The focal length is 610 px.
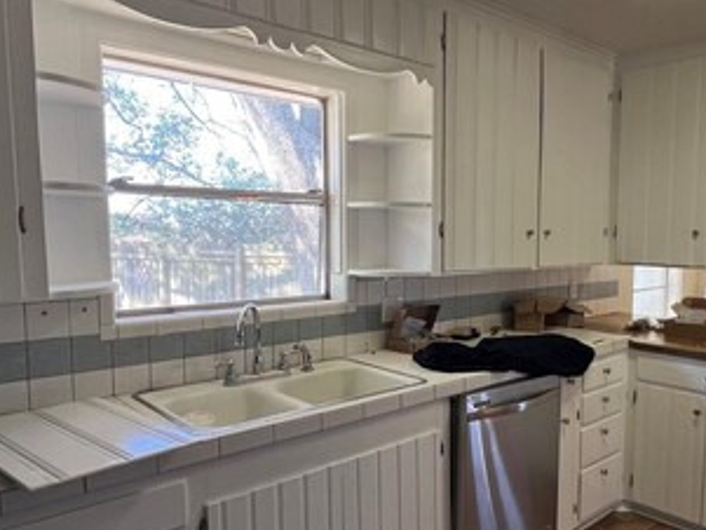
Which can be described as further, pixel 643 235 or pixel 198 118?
pixel 643 235

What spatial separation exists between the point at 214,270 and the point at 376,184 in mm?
779

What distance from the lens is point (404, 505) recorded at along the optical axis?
200 cm

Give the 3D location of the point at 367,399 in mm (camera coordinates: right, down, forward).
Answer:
(60, 418, 1886)

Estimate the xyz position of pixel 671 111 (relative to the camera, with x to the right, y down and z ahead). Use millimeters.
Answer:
(1670, -798, 2960)

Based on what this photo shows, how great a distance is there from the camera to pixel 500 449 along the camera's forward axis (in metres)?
2.24

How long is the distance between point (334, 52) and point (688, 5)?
152 cm

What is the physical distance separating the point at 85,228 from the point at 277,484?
37.8 inches

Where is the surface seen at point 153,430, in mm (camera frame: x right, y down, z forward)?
(-486, 425, 1649)

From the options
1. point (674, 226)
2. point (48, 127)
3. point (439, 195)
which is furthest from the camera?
point (674, 226)

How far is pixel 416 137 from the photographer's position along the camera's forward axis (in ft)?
8.02

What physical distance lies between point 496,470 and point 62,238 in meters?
1.64

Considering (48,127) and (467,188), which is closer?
(48,127)

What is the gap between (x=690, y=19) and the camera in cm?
255

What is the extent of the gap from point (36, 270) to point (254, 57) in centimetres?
108

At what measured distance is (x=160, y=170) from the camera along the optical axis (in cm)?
219

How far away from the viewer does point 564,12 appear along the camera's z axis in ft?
8.48

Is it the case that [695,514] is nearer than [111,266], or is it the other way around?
[111,266]

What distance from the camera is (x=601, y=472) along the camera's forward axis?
2.74 metres

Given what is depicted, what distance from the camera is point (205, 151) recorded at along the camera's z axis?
228 centimetres

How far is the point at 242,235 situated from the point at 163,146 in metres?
0.40

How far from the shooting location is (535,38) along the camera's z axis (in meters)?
2.76

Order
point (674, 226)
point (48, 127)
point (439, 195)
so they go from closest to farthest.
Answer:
1. point (48, 127)
2. point (439, 195)
3. point (674, 226)
